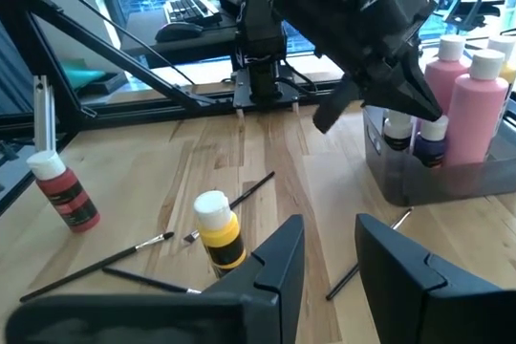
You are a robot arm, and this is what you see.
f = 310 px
If someone looks at this photo as it is, which side, left or right, should they search for the small red bottle at (57, 182)?
Left

Is the white cap at (45, 162) closest to the right or left edge of the photo?
Left

Suppose a hand presses on the camera-view left side of the small red bottle at (57, 182) and shoves it sideways; will the small red bottle at (57, 182) go toward the gripper or away from the gripper?
Toward the gripper

